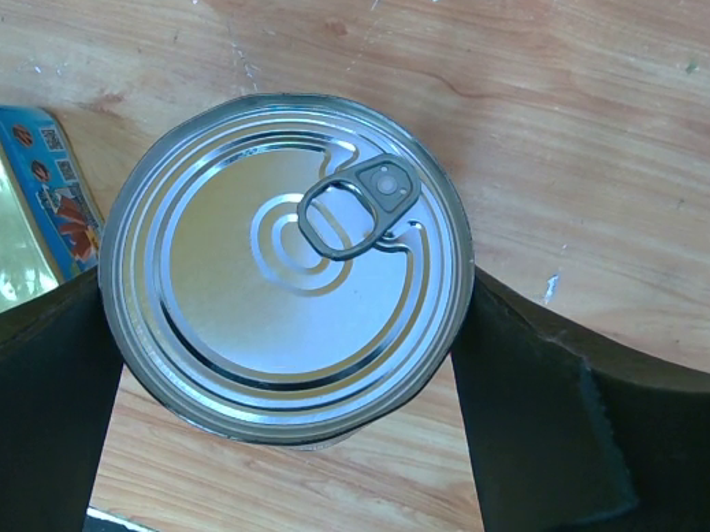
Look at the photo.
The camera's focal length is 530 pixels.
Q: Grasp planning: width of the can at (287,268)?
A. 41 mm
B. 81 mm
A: B. 81 mm
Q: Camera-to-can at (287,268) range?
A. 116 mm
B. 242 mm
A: A. 116 mm
